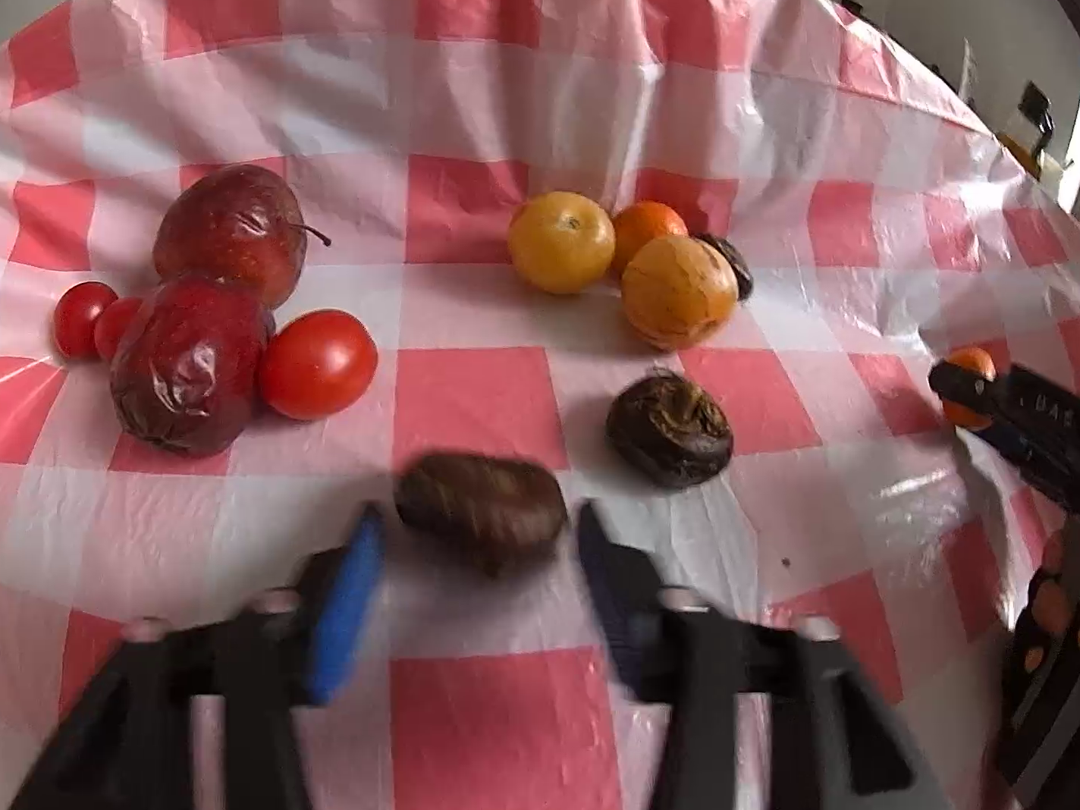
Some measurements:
Suppose each object is pasted where the other one was. Is the dark brown oblong fruit at column 484, row 508 now to the left or right of the tomato at column 318, row 364?

left

Which side edge of the image is the tomato at column 318, row 364 not close to, left or right?

right

If the robot collected items in top-down order as shown in the photo, which of the dark brown oblong fruit at column 484, row 508 or the tomato at column 318, row 364 would be collected earlier?

the tomato

